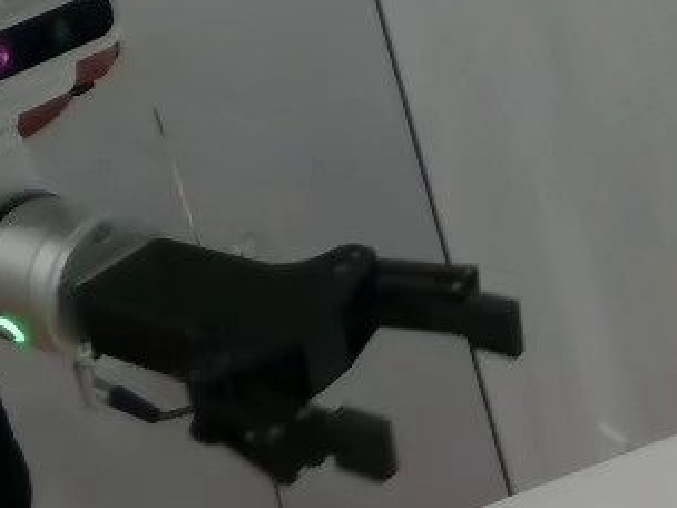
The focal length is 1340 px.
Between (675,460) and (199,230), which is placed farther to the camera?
(199,230)

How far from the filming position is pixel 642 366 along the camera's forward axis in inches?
58.89

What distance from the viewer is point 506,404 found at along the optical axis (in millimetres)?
2044

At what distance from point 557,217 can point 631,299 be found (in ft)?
0.567

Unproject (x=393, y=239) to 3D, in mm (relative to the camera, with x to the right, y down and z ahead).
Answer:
(86, -23, 2129)

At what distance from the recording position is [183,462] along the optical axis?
2.128m

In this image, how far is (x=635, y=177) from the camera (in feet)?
4.491

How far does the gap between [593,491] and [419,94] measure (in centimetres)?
123.5

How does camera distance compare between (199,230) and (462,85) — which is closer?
(462,85)

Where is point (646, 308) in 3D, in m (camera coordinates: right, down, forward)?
(0.332, 0.059, 1.432)

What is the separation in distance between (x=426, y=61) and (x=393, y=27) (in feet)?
0.416

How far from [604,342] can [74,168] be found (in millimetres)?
857

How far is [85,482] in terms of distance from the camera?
6.905ft

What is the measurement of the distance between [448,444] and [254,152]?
576 mm

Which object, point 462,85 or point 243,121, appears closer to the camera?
point 462,85

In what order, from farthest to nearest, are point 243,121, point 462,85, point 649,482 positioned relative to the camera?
1. point 243,121
2. point 462,85
3. point 649,482

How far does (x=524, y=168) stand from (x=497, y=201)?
14.8 cm

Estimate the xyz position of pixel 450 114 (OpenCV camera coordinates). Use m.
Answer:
(0.156, -0.195, 1.874)

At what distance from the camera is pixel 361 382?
215.9 cm

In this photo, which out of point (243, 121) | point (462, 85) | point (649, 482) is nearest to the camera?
point (649, 482)

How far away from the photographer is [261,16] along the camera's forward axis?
2028 mm

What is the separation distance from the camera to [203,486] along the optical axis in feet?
7.021

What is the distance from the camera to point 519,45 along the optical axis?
1555 mm
